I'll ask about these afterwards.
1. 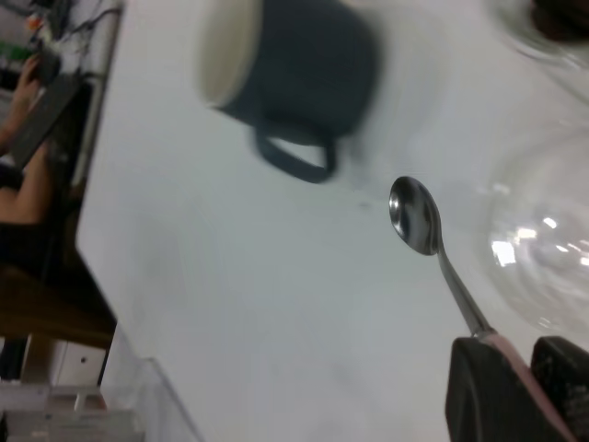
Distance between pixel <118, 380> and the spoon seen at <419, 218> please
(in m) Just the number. 1.440
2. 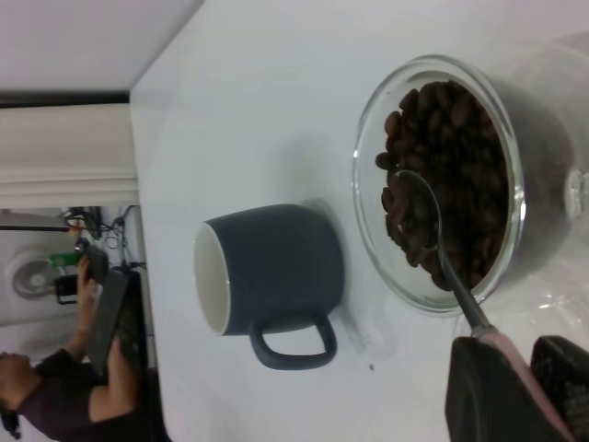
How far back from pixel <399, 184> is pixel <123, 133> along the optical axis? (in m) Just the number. 0.741
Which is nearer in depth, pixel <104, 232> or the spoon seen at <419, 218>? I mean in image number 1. spoon seen at <419, 218>
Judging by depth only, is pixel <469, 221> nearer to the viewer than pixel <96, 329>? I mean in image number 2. Yes.
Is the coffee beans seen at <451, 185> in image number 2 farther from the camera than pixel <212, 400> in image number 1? No.
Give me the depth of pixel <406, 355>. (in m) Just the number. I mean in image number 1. 0.299
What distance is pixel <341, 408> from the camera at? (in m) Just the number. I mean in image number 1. 0.337
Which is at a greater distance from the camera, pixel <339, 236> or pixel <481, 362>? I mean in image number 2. pixel <339, 236>
